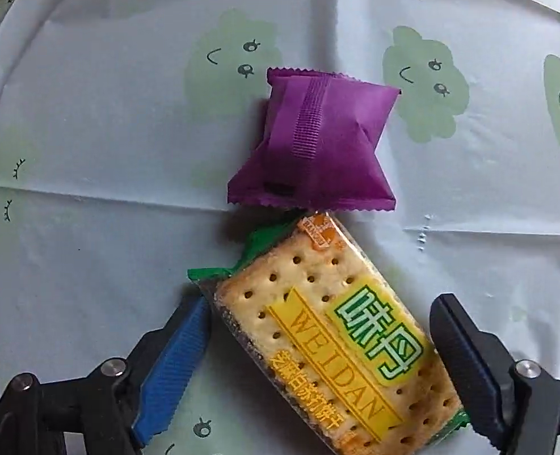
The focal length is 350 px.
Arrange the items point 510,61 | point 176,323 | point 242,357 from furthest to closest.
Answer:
point 510,61, point 242,357, point 176,323

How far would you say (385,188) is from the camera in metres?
0.107

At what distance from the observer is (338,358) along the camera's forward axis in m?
0.101

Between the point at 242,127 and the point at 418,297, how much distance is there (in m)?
0.098

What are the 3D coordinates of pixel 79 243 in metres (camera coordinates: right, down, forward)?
(-0.084, 0.008, 0.129)

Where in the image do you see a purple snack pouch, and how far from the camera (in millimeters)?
[316, 145], 107 millimeters

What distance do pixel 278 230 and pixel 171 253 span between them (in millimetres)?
43

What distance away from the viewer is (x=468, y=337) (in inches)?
3.29

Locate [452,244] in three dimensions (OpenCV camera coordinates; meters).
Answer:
(0.068, 0.008, 0.127)

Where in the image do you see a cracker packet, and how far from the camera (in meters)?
(333, 344), 0.102 meters

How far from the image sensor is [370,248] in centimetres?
12.7

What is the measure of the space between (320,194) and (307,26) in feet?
0.320

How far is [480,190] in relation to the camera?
0.132m

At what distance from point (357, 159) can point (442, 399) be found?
85mm

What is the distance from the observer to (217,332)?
12.2 cm

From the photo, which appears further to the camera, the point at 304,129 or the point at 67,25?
the point at 67,25

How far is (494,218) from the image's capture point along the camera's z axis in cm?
12.9

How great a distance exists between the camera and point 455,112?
0.461 ft
